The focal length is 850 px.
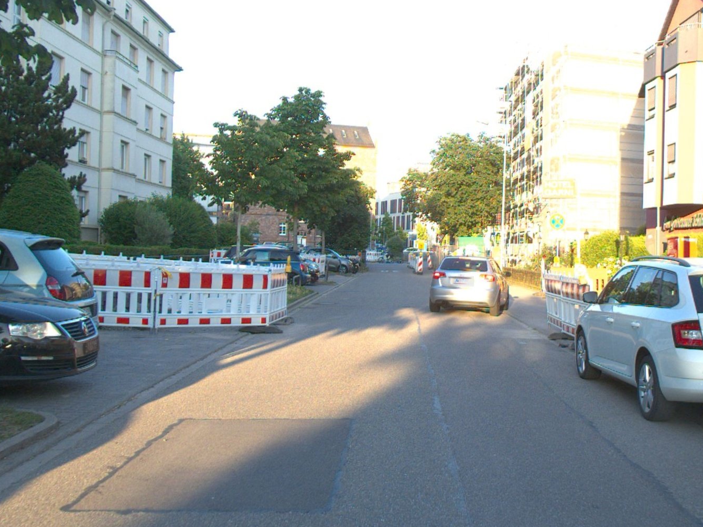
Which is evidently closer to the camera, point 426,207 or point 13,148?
point 13,148

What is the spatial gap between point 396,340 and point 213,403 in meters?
5.84

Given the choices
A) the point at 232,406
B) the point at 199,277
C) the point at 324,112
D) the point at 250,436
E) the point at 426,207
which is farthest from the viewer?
the point at 426,207

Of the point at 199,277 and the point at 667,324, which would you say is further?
the point at 199,277

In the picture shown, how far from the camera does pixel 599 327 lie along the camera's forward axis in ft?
31.5

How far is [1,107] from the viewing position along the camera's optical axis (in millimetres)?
29198

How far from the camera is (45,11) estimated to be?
664 cm

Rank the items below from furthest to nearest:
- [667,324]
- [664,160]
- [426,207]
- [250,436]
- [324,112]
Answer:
[426,207]
[324,112]
[664,160]
[667,324]
[250,436]

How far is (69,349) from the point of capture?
822 cm

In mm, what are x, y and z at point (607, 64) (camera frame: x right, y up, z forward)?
(15979, 11873, 51584)

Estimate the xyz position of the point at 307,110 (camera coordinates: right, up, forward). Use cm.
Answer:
(-195, 657, 3817)

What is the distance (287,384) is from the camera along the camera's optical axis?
9.36 meters

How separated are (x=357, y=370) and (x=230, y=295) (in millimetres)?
7888

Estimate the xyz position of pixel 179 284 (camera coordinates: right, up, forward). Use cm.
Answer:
(-287, -33, 1441)

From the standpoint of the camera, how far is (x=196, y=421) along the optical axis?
7.44 metres

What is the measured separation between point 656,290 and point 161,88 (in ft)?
180

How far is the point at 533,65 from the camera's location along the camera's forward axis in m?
66.0

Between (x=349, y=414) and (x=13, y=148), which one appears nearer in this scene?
(x=349, y=414)

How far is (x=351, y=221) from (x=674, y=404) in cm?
5977

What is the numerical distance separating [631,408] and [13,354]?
19.1 feet

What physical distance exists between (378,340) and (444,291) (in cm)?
683

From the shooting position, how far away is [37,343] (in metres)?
7.98

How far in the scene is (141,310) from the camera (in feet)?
48.7
